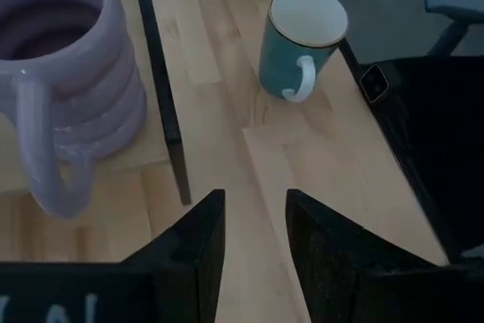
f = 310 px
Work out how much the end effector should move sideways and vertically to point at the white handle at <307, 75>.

7.3 cm to the right, 1.7 cm up

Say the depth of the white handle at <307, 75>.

Around 34.6 cm

